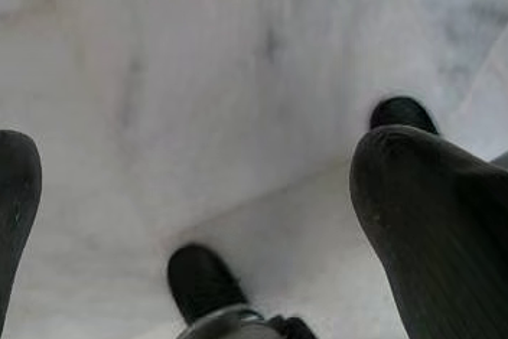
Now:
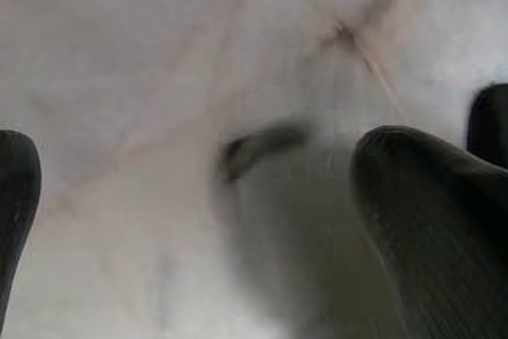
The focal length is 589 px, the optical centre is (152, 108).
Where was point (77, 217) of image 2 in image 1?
[58, 13]
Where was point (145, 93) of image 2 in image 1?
out of view
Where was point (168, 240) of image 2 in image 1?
[141, 42]
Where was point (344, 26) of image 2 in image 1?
out of view
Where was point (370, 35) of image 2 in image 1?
out of view
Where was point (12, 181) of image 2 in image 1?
on the gripper
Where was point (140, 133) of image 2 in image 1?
out of view
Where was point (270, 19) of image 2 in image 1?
out of view
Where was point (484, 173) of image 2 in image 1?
on the gripper
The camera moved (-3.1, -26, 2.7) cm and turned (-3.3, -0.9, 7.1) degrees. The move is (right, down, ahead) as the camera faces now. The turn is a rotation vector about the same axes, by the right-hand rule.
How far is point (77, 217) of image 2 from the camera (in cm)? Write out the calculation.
Match in image 1: (58, 13)
Lens distortion: small
Corrected for the turn = (58, 13) rotated by (3.3, 0.9, -7.1) degrees = (53, -10)
Parallax in y = -10 − 217 = -227 px
Pixels from centre = -10 − 108 = -118 px
Depth = (focal length × move down − pixels from centre × move ahead) ÷ parallax = (589 × (-26) − (-118) × 2.7) ÷ (-227) = (-15314 − (-318.6)) ÷ (-227) = -14995.4 ÷ (-227) = 66.1 cm
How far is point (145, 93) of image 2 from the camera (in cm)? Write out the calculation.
Match in image 1: out of view, so can't triangulate
Depth by eye ≈ 66.2 cm
